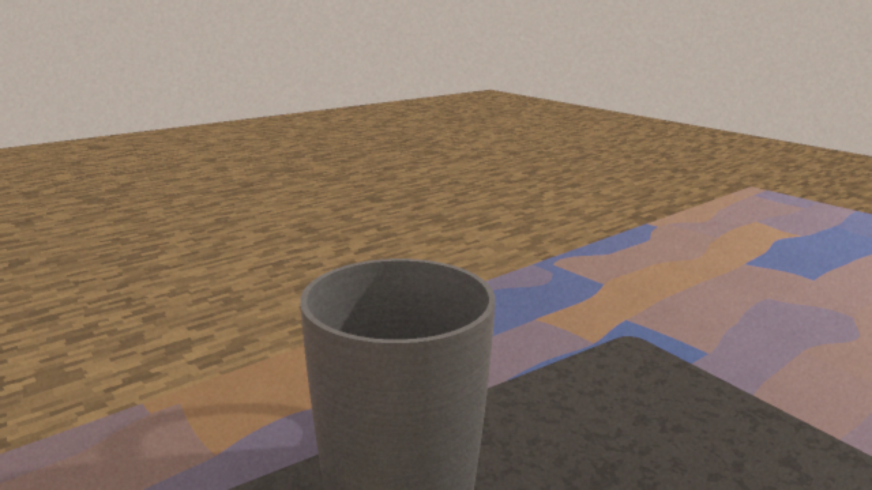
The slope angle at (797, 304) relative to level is 0°.
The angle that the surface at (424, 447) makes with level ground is 86°.
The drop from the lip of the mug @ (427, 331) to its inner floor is 10 centimetres.
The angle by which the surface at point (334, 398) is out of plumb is 3°.
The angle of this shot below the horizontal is 21°.
